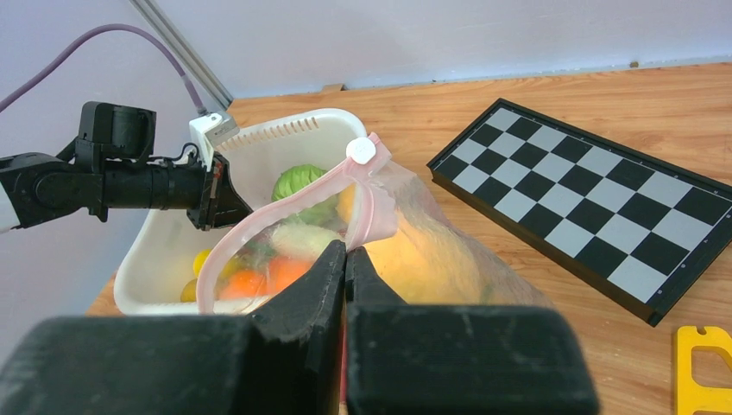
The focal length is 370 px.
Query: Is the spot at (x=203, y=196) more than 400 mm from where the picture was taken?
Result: Yes.
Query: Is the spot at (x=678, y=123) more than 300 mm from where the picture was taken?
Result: Yes.
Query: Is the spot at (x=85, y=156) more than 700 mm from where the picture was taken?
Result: No.
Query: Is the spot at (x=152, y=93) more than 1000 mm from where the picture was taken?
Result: No.
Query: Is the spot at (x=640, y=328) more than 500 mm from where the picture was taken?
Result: No.
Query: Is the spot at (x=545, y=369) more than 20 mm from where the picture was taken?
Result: Yes.
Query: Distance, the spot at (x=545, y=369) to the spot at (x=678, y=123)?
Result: ~602 mm.
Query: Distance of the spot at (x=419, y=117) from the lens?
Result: ~662 mm.
